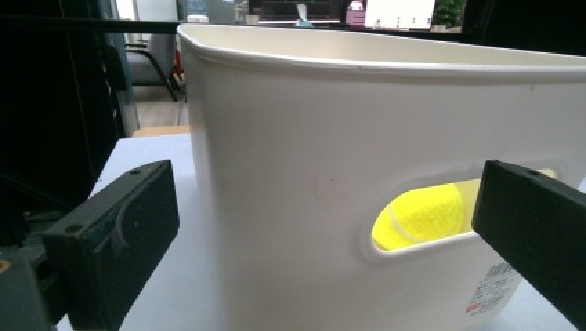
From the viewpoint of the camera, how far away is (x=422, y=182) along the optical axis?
8.8 cm

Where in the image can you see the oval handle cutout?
(420, 215)
